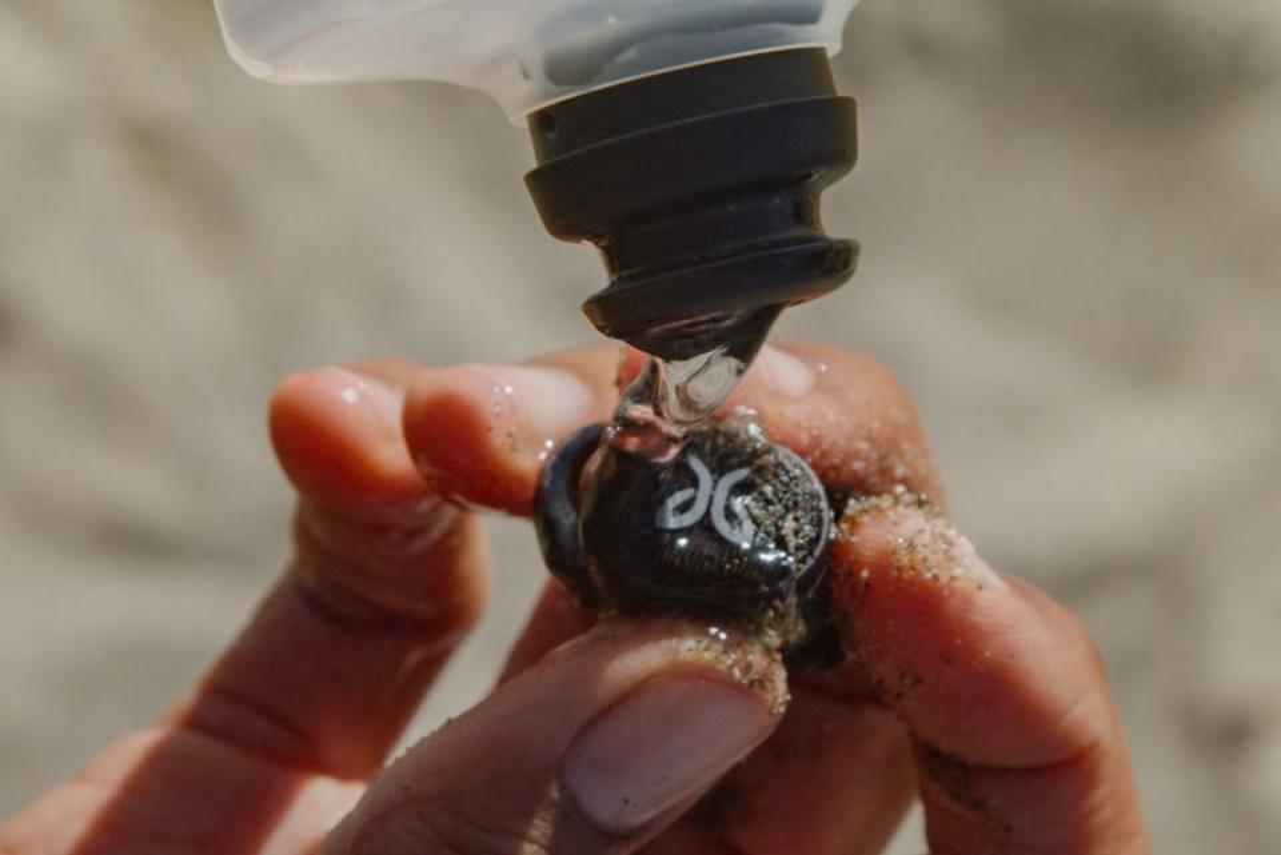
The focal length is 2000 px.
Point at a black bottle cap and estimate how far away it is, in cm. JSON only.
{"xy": [699, 195], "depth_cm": 13.9}
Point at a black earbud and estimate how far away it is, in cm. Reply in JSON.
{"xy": [695, 535], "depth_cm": 17.1}
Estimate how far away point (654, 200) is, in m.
0.14
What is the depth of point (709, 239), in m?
0.14
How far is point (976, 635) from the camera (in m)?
0.18
